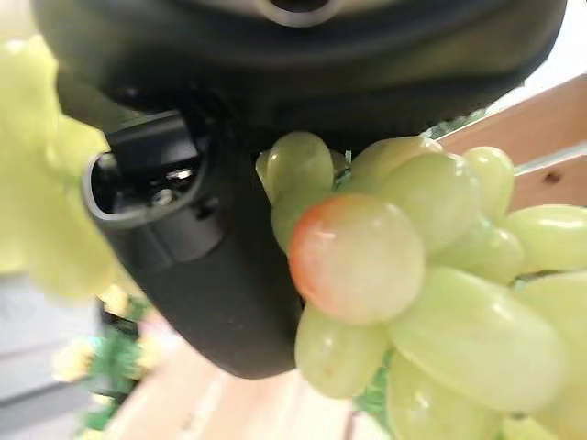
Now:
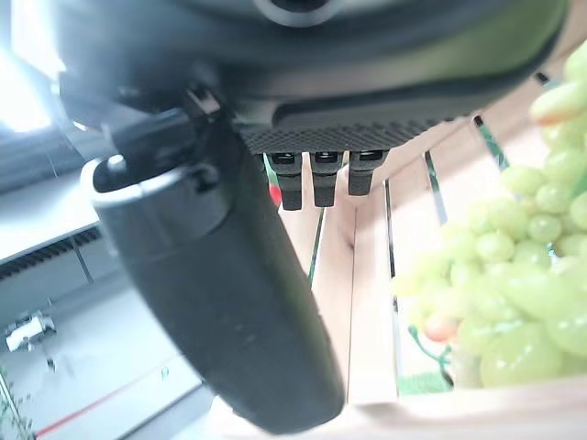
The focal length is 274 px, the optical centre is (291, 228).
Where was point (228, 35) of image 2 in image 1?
on the gripper
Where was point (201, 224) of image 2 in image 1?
moved
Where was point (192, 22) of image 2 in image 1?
on the gripper
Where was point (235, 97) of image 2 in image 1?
on the gripper
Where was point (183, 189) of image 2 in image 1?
moved
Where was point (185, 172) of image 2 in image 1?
moved
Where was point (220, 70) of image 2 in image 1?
on the gripper
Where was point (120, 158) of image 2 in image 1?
on the gripper
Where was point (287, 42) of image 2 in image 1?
on the gripper
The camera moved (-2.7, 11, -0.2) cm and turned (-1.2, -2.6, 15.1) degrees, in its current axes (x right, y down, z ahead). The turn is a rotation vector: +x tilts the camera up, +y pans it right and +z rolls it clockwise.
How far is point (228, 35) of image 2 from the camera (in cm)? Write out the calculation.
Same point in image 1: it moves with the camera, so can't triangulate
Depth ≈ 4.6 cm
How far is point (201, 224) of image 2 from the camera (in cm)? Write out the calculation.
Same point in image 1: it moved, so can't triangulate
Depth ≈ 5.6 cm
